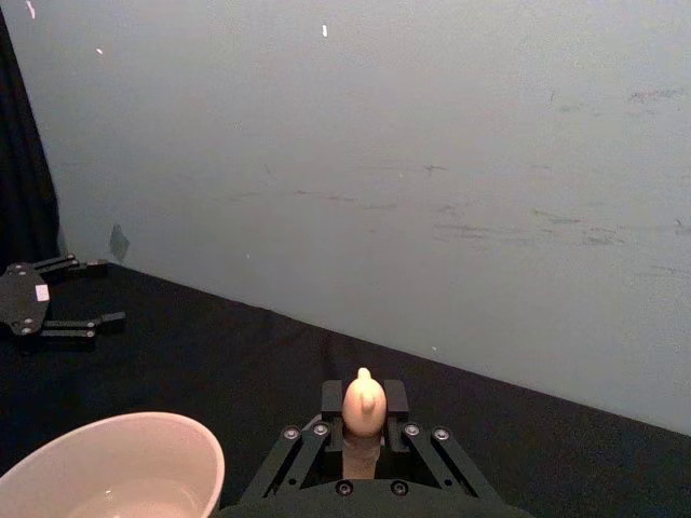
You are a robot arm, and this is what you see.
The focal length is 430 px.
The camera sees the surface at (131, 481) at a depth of 29.2 cm.
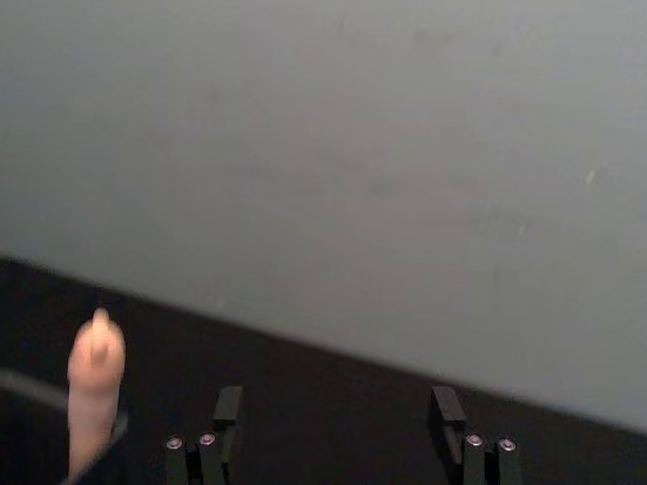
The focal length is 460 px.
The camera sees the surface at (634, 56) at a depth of 32.1 cm.
